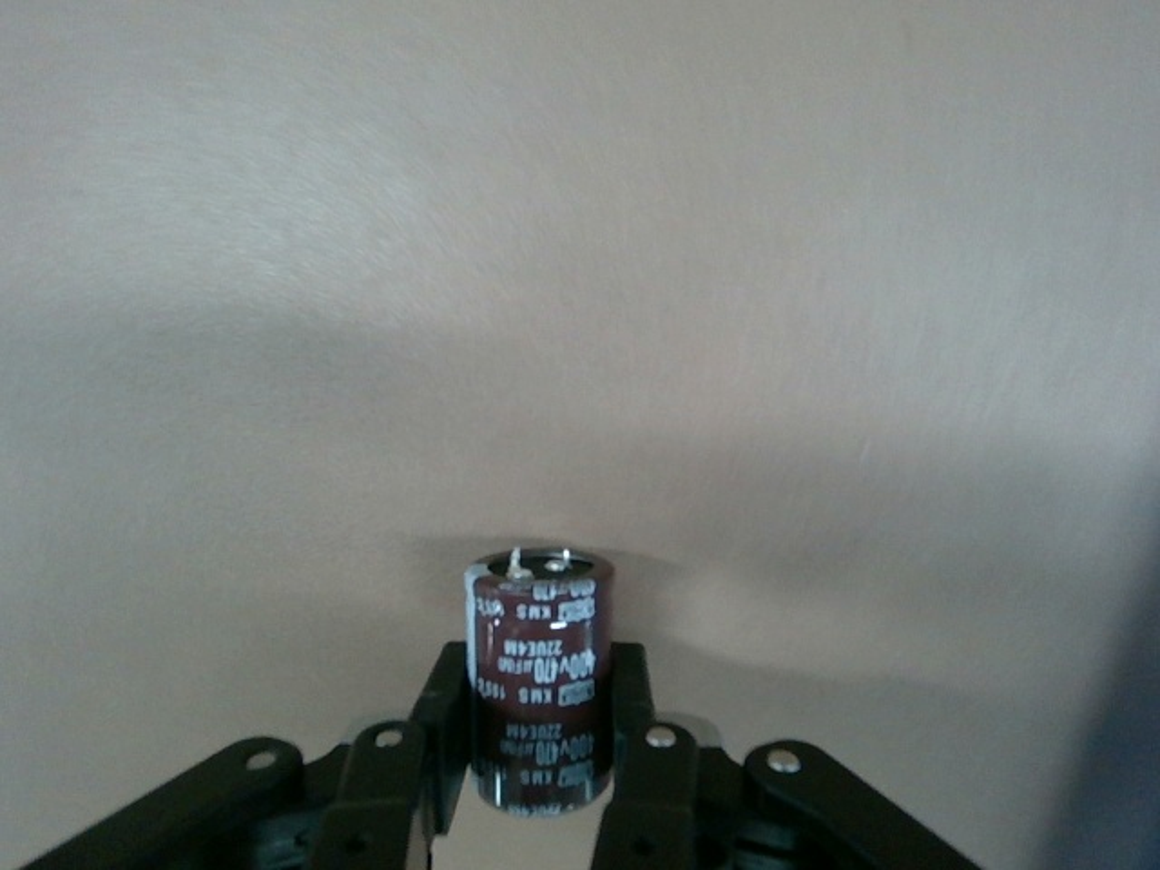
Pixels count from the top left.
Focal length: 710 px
A gripper closing on the brown electrolytic capacitor at (541, 644) needs an opening of about 1.1 inches.
A ruler laid along the brown electrolytic capacitor at (541, 644) would read about 2.0 inches.
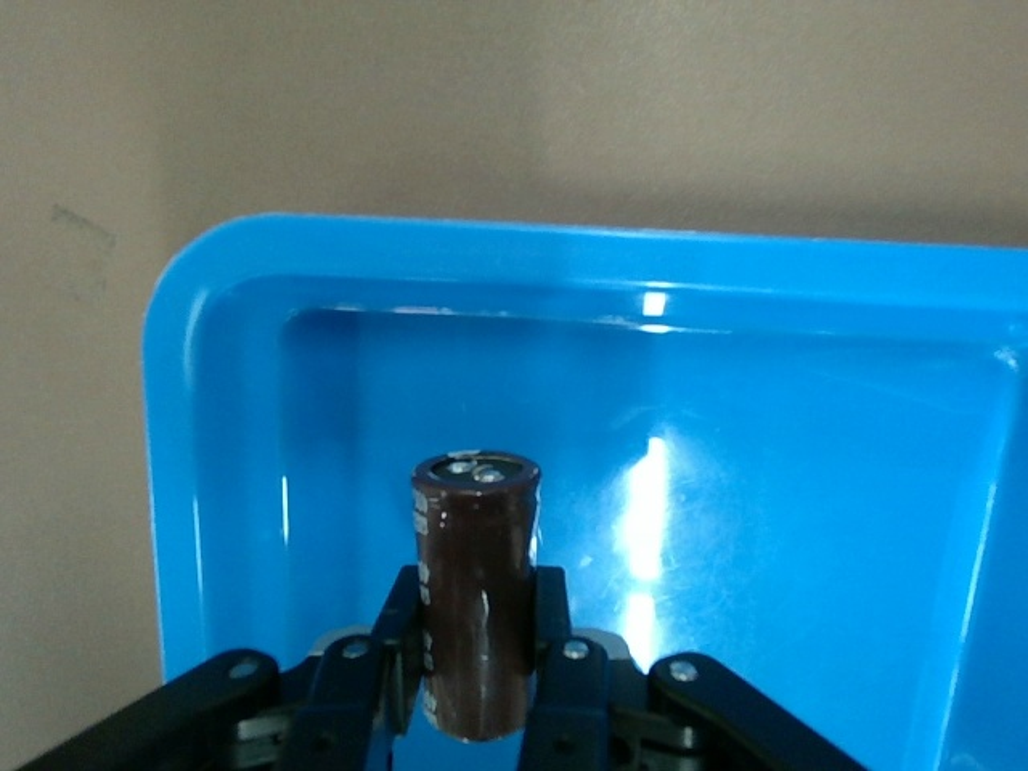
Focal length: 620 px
A gripper closing on the electrolytic capacitor at (476, 595) needs an opening of about 1.0 inches.
A ruler laid along the electrolytic capacitor at (476, 595) would read about 2.6 inches.
